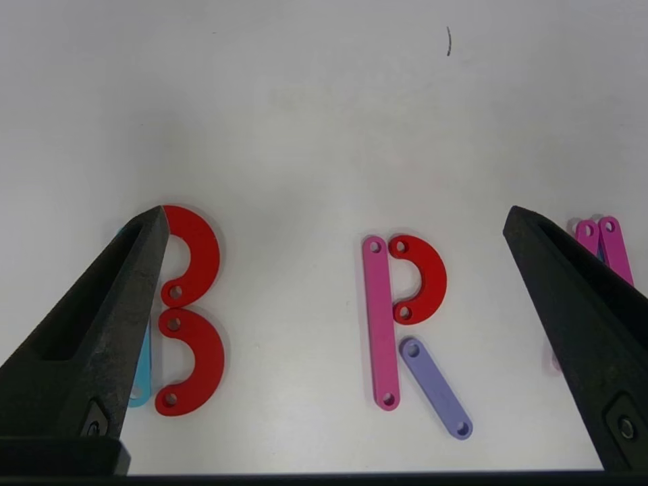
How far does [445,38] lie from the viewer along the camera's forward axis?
37.8cm

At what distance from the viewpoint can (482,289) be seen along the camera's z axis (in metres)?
0.359

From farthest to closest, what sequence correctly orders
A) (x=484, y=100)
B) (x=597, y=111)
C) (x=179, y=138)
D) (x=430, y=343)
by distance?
(x=597, y=111)
(x=484, y=100)
(x=430, y=343)
(x=179, y=138)

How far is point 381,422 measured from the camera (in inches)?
12.95

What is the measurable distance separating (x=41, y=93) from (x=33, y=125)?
0.080 ft

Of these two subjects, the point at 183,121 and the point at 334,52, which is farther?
the point at 334,52

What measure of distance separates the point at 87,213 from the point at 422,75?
0.286 meters

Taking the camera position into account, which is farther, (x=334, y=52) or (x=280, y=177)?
(x=334, y=52)

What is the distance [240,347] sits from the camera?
31.2 cm

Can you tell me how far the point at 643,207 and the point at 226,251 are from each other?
1.222 ft

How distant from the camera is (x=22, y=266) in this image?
0.940ft

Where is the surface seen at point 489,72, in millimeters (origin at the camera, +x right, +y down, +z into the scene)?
(144, -149, 384)

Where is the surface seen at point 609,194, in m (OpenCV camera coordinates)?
(0.255, -0.043, 0.396)

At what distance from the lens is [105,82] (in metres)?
0.313

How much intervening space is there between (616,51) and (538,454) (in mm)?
371

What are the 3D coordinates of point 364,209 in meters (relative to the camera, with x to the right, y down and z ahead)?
(0.031, -0.026, 0.344)

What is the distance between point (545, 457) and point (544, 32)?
368mm

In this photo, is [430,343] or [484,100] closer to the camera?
[430,343]

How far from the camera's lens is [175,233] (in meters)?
0.307

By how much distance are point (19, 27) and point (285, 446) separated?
36.1cm

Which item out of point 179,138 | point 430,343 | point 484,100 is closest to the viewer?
point 179,138

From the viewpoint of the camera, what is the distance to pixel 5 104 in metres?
0.296

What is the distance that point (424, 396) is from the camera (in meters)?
0.338
